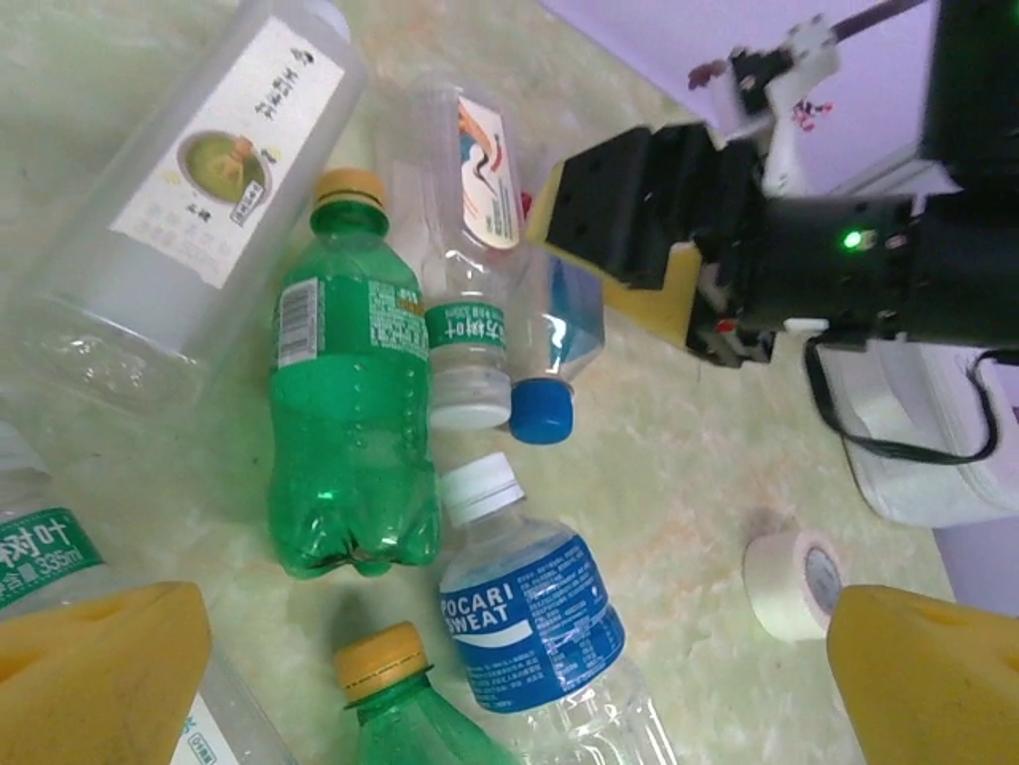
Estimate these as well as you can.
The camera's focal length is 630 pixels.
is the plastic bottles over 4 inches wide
no

